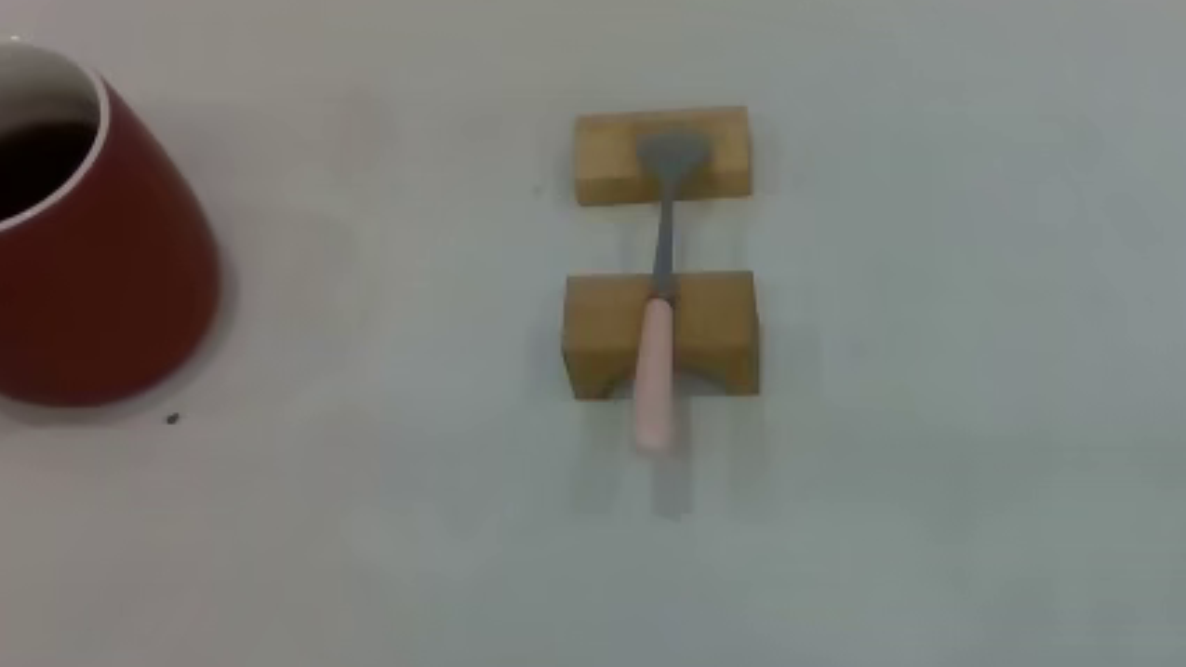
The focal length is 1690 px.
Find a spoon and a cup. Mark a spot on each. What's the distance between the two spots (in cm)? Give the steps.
Spoon: at (657, 311), depth: about 53.6 cm
Cup: at (76, 249), depth: about 50.6 cm
Gap across the image: about 16.8 cm
Depth gap = 53.6 - 50.6 = 3.0 cm
Distance = sqrt(gap across the image^2 + depth gap^2) = sqrt(16.8^2 + 3.0^2) = 17.1 cm
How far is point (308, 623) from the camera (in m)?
0.52
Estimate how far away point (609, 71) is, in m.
0.63
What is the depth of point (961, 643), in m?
0.52
